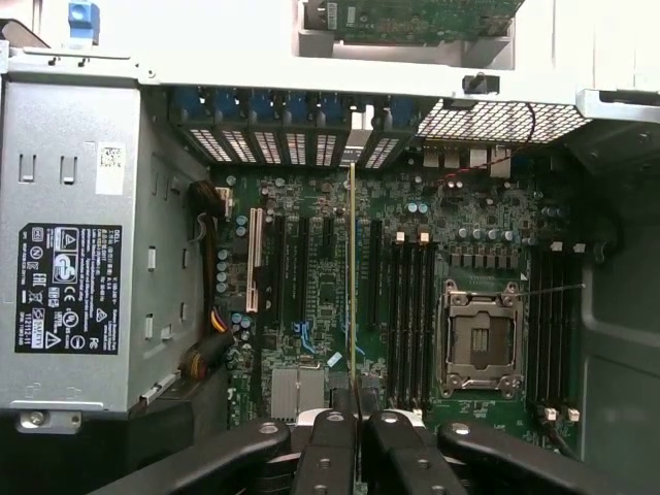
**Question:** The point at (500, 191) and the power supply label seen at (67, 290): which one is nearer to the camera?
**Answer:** power supply label seen at (67, 290)

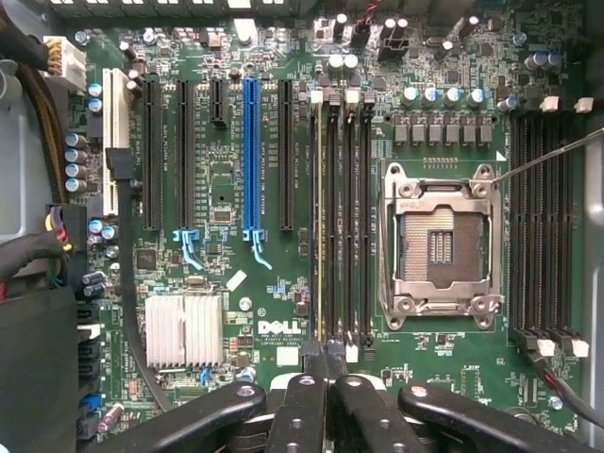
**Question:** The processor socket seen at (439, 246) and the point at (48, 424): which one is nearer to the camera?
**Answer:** point at (48, 424)

